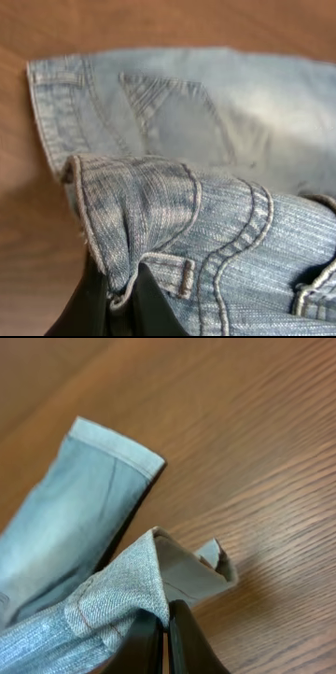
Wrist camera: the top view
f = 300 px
**Question:** The spot at x=153, y=44 vs the spot at x=332, y=78, which is nearer the lens?
**Answer:** spot at x=153, y=44

**Question:** What is the depth value of the spot at x=231, y=120, in meters?
**Answer:** 0.393

**Question:** Given the spot at x=114, y=51 and the spot at x=13, y=273, return the one farther from the camera.
**Answer:** spot at x=114, y=51

**Question:** What's the depth to the spot at x=85, y=90, in meters?
**Answer:** 0.309

**Question:** If I'm looking through this camera, how far away is the spot at x=92, y=316, in meters?
**Answer:** 0.059

